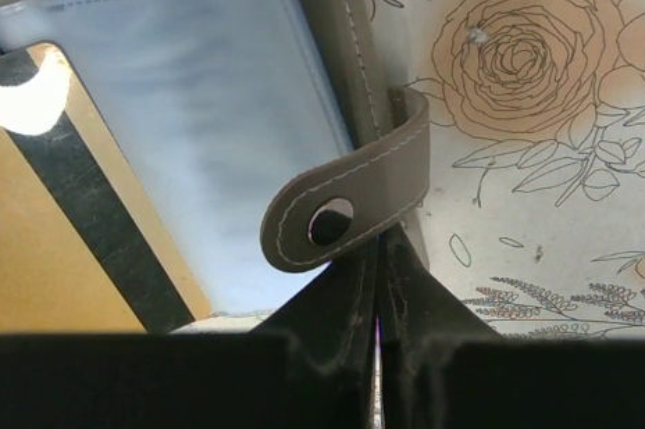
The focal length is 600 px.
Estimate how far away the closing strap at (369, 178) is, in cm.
11.7
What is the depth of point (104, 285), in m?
0.153
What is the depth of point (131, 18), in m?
0.118
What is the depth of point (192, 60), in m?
0.123
